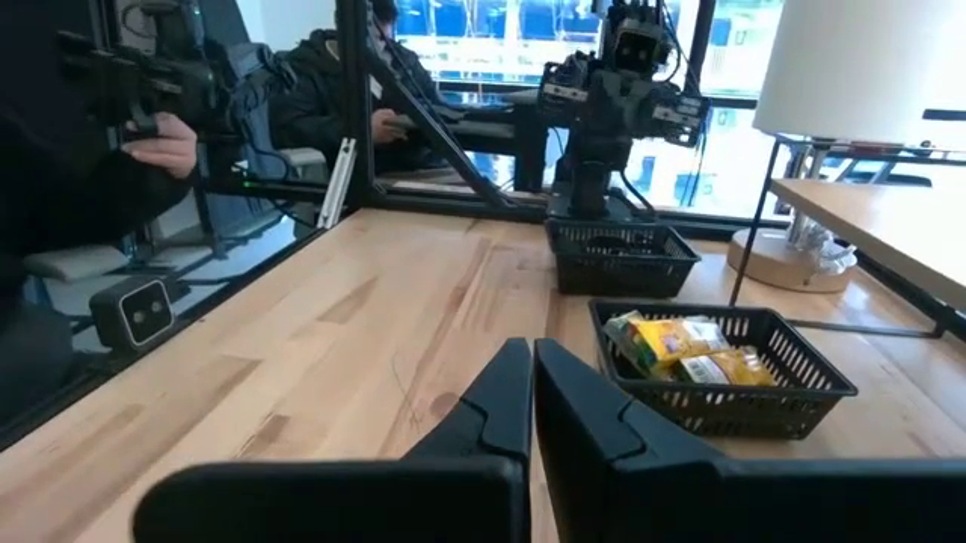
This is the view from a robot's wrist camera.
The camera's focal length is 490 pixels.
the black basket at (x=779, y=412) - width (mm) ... 158
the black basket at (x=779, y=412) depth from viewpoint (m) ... 0.32
